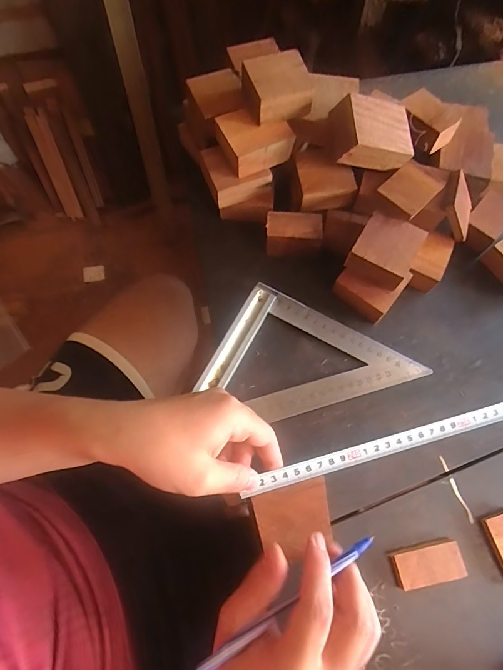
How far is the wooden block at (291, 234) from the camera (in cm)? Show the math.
Endpoints: (266, 234), (323, 234)
True span ≈ 5.9 cm
Span in the image = 323 - 266 = 57 px
Focal length ≈ 390 px
Depth = focal length * true span / span in the image = 390 * 5.9 / 57 = 40.4 cm
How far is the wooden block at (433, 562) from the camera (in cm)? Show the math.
Endpoints: (394, 573), (462, 556)
True span ≈ 5.8 cm
Span in the image = sqrt((462 - 394)^2 + (573 - 556)^2) = 70 px
Depth = focal length * true span / span in the image = 390 * 5.8 / 70 = 32.3 cm
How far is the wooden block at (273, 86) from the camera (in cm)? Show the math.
Endpoints: (279, 51), (279, 120)
True span ≈ 6.4 cm
Span in the image = 120 - 51 = 69 px
Depth = focal length * true span / span in the image = 390 * 6.4 / 69 = 36.2 cm
